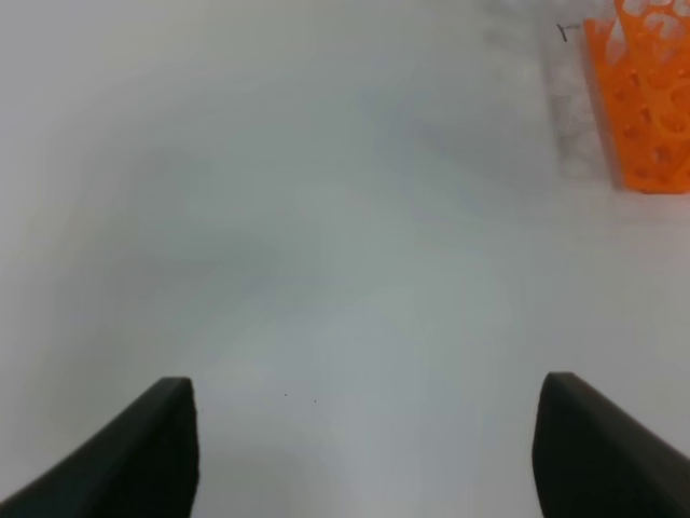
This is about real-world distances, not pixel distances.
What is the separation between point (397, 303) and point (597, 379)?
0.409 ft

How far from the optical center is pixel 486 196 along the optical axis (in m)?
0.469

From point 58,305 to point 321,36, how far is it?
0.308m

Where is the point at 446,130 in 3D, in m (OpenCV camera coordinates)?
(0.080, -0.096, 0.506)

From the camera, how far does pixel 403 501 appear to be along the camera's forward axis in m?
0.343

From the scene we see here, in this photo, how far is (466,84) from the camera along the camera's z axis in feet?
1.742

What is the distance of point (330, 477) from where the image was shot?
13.81 inches

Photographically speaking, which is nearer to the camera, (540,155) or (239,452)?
(239,452)

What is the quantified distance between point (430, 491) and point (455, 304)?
0.387 ft

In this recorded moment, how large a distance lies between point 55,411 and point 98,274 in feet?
0.311

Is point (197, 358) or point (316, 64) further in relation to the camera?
point (316, 64)

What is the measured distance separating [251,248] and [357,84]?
17.6 cm

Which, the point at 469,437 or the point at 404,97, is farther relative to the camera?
the point at 404,97

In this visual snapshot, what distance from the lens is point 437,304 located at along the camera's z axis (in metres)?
0.416

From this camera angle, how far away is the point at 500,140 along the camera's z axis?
49.9cm

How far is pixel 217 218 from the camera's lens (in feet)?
1.502

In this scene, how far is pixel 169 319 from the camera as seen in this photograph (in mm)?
408

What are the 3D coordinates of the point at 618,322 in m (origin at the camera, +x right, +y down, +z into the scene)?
(0.169, 0.041, 0.407)

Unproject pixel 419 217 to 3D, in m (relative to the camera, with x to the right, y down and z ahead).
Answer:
(0.054, -0.026, 0.458)

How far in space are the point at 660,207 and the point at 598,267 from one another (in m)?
0.075

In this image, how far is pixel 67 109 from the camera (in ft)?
1.694
